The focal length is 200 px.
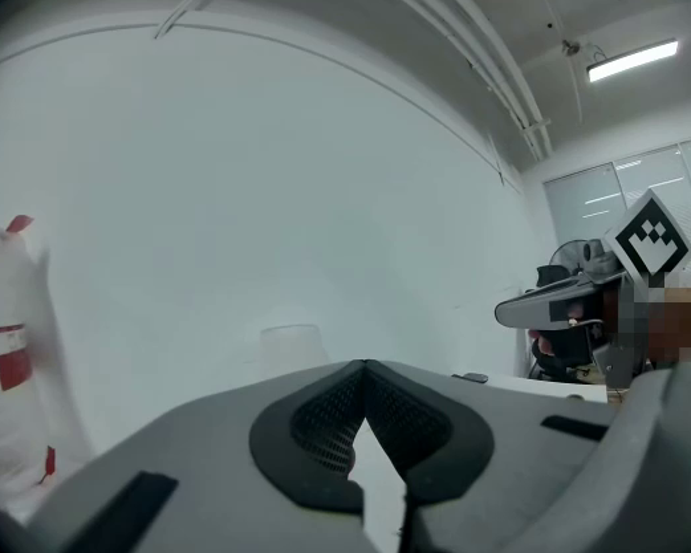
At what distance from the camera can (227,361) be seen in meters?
0.391

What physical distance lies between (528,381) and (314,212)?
1.004 meters

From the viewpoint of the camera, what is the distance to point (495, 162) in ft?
4.771

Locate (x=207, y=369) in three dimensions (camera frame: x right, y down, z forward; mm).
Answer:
(-295, 199, 367)

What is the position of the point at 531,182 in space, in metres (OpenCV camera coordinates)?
(2.639, -1.335, 1.991)

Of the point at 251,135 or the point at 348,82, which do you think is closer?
the point at 251,135

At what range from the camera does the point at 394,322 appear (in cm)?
62.0

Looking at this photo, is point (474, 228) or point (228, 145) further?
point (474, 228)

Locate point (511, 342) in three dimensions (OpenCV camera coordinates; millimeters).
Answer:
(1196, 506, 1151)

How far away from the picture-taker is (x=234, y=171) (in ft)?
1.403

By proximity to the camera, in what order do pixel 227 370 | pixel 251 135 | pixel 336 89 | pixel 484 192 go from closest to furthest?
1. pixel 227 370
2. pixel 251 135
3. pixel 336 89
4. pixel 484 192

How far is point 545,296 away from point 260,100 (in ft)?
2.576

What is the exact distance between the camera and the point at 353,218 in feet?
1.920

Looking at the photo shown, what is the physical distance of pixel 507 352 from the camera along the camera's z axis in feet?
3.609

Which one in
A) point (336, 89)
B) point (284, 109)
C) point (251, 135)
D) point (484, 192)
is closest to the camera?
point (251, 135)

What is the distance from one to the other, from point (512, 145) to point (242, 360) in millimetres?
3903

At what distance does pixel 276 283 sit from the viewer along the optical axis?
0.462 m

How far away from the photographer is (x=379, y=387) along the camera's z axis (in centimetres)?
9.0

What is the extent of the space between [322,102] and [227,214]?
531mm

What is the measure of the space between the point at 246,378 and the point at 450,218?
995 millimetres

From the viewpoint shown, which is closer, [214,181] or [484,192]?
[214,181]

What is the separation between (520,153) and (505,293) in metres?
2.619

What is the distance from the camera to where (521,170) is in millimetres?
2070
